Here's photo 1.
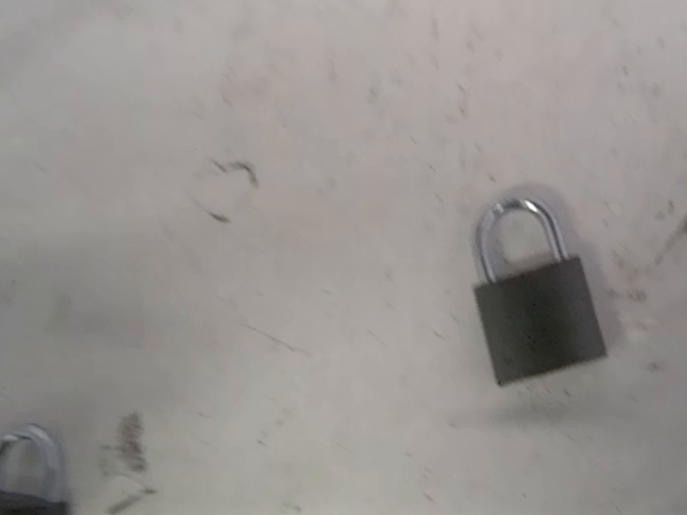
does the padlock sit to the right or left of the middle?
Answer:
right
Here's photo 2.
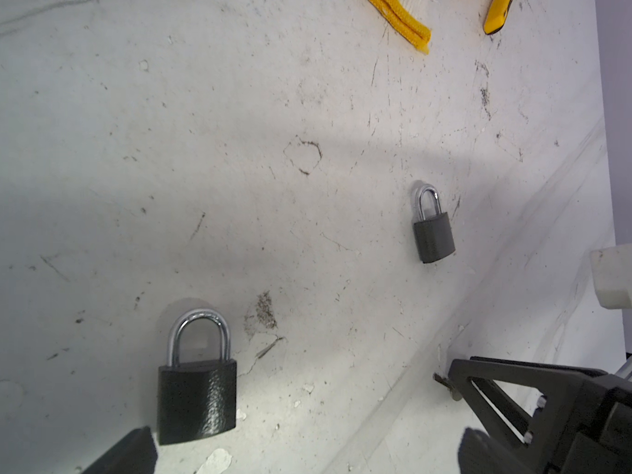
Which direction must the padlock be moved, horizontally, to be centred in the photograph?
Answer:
right
